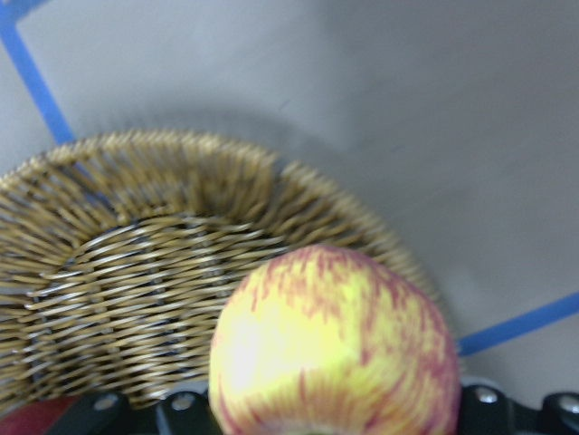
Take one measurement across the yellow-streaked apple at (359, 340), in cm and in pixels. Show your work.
True size ≈ 6.7 cm
Endpoints: (212, 340), (453, 340)
Apparent size = 453 − 212 = 241 px
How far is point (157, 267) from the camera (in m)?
0.204
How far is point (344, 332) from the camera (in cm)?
10.3
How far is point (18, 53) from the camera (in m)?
0.201
